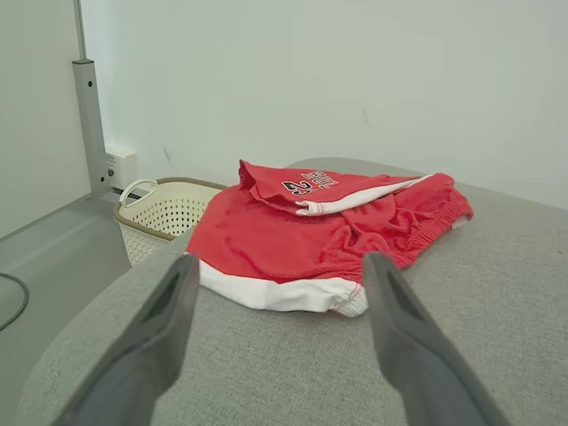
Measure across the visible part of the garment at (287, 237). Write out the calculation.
True size ~ 19.2 cm
Opposite edges: (194, 232), (427, 246)
Apparent size = sqrt((427 - 194)**2 + (246 - 232)**2) = 233 px
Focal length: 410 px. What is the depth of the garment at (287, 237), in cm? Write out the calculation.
Distance = focal length * true size / apparent size = 410 * 19.2 / 233 = 33.8 cm
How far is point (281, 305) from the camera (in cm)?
27.3
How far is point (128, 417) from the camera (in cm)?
6.8
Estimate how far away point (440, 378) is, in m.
0.067
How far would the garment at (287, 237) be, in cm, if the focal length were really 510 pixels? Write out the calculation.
Distance = focal length * true size / apparent size = 510 * 19.2 / 233 = 42.0 cm
